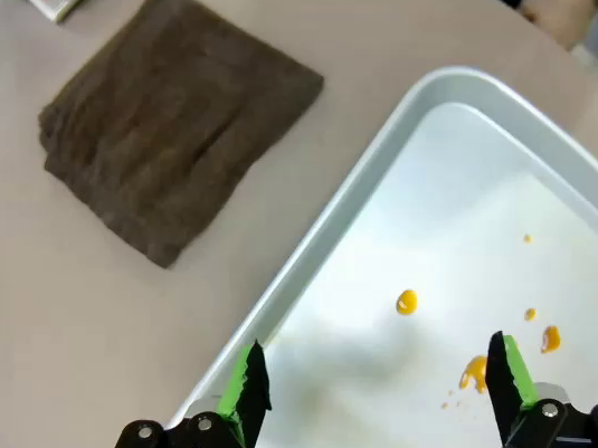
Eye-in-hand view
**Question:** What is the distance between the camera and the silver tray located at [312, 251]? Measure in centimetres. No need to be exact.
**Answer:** 23 cm

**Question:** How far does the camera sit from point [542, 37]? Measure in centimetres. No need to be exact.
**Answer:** 28 cm

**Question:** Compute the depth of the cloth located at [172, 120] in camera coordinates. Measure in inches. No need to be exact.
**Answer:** 10 in

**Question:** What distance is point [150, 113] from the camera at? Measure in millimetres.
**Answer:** 257 mm

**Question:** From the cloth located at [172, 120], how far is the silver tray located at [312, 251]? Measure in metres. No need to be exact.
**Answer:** 0.13 m

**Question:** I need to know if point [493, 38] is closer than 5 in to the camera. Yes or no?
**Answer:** No

